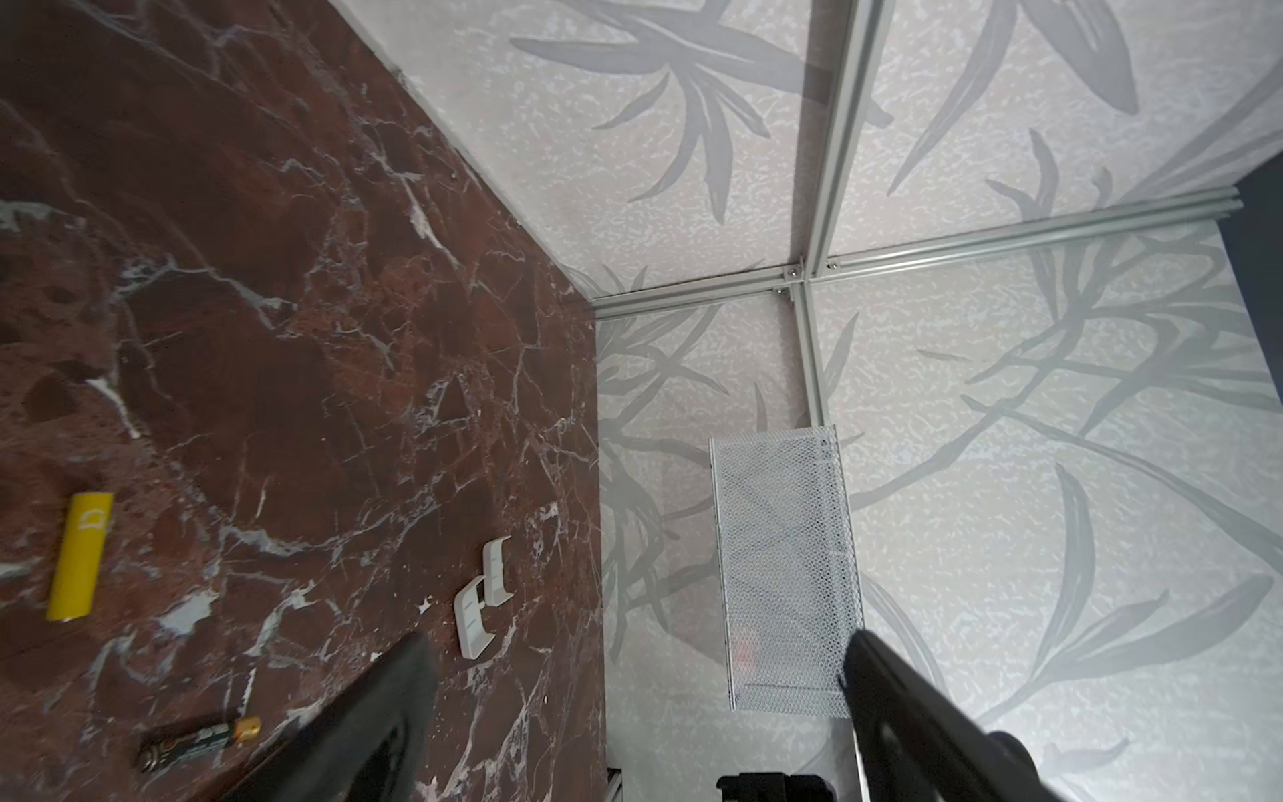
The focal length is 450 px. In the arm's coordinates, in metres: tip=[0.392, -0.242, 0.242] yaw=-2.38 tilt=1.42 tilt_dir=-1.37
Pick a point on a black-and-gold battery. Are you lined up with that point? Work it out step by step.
Black-and-gold battery: at (198, 738)
Going straight down, the gripper lands: left of the image
Error right in the image ≈ 0.078 m
Error up in the image ≈ -0.024 m
Image right, in the arm's axes = (cos(yaw), sin(yaw)) = (cos(-2.38), sin(-2.38)) = (-0.724, -0.690)
Image up, in the arm's axes = (-sin(yaw), cos(yaw)) = (0.690, -0.724)
Move = error right × image right + error up × image up = 0.078 × (-0.724, -0.690) + (-0.024) × (0.690, -0.724) = (-0.073, -0.036) m
New position = tip + move = (0.392, -0.242) + (-0.073, -0.036) = (0.319, -0.278) m
Length of the move = √((-0.073)² + (-0.036)²) = 0.081 m
Lined up (within 0.02 m)? 0.081 ≥ 0.02, so no
